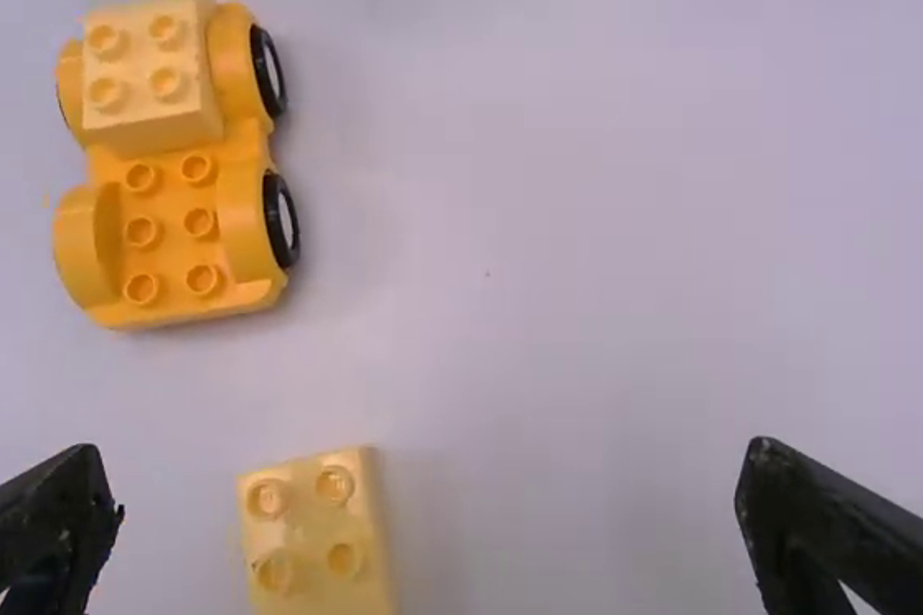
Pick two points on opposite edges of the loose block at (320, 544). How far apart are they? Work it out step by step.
Real span ≈ 3.4 cm
Opposite edges: (245, 555), (388, 535)
Apparent span = √((388 − 245)² + (555 − 535)²) = 144 px
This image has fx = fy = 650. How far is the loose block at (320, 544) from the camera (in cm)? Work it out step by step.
Depth = focal length × real span / apparent span = 650 × 3.4 / 144 = 15.3 cm
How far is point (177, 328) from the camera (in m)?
0.188
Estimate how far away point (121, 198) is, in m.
0.176
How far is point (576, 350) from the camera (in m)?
0.180
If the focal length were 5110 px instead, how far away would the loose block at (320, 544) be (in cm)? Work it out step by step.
Depth = focal length × real span / apparent span = 5110 × 3.4 / 144 = 120.7 cm
